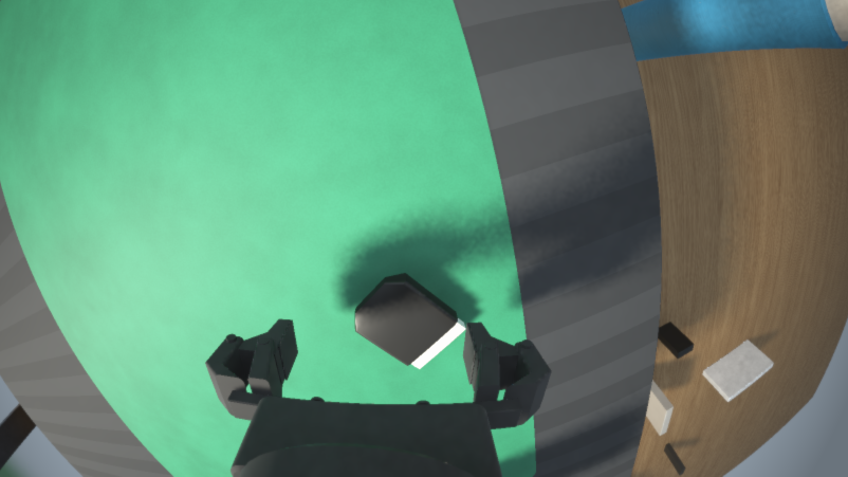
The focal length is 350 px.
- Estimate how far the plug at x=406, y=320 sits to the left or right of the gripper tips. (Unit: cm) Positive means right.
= 1.2
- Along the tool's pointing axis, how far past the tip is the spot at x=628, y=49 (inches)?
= 0.8
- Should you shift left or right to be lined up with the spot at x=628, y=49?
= right
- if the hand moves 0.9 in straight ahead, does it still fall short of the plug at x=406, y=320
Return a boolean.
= False
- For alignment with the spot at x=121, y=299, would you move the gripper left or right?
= left
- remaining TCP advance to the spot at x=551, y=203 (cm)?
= 2.1
